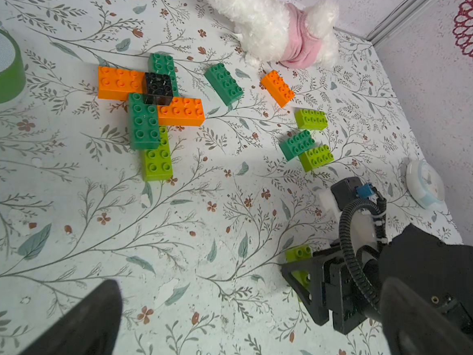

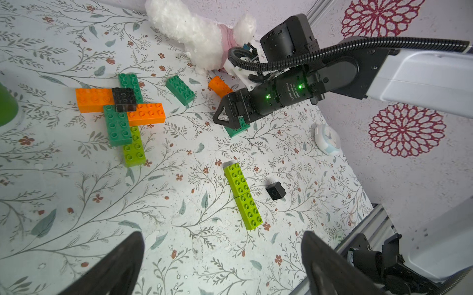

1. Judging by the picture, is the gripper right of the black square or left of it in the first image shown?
right
